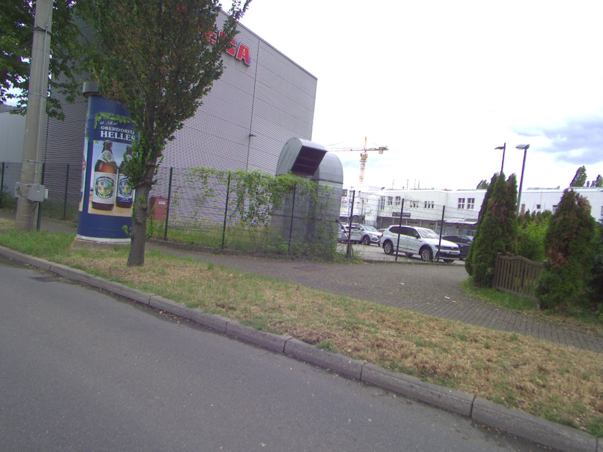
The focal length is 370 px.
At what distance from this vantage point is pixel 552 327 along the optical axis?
6.88 m

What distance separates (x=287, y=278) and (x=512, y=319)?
5.17 m

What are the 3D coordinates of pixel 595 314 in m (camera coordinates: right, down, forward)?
(6.36, 1.84, 7.67)

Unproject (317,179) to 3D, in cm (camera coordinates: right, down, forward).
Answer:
(65, -181, 1499)

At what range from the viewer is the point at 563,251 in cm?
771

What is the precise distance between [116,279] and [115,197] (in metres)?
3.66

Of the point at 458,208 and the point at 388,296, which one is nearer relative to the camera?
the point at 388,296

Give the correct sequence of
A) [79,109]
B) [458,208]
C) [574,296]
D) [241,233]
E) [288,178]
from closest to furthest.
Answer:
[574,296], [288,178], [241,233], [79,109], [458,208]

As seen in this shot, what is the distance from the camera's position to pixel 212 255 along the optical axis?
1252cm

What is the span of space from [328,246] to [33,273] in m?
8.77

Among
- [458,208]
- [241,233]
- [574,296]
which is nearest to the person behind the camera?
[574,296]

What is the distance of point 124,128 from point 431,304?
878cm

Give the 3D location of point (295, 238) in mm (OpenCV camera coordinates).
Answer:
(-200, 478, 14206)

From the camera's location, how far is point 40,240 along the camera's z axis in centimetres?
1082

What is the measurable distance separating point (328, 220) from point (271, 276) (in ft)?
16.5

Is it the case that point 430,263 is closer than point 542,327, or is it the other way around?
point 542,327

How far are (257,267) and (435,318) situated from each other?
223 inches

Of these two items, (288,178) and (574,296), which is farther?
(288,178)

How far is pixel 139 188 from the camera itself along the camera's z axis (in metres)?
7.67

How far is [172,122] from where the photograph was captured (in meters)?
7.84

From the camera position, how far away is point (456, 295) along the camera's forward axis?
939 cm

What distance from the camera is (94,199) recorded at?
9936 mm

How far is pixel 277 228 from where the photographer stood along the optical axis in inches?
505
